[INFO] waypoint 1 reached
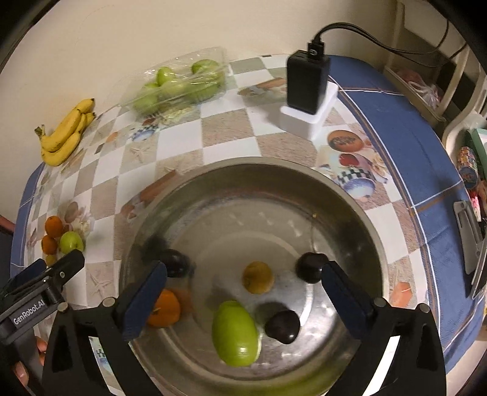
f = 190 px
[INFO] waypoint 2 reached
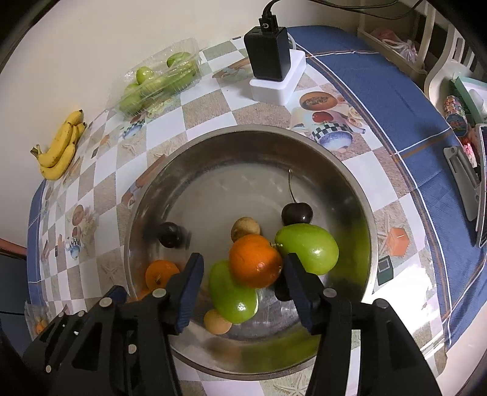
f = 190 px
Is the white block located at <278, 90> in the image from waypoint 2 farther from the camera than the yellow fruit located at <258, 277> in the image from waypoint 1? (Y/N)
Y
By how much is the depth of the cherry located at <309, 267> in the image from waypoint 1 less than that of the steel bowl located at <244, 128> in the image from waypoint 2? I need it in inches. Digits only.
1.3
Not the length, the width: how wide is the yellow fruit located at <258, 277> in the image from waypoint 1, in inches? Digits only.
1.0
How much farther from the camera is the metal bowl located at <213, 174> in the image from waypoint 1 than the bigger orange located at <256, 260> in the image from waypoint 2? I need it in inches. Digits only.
1.9
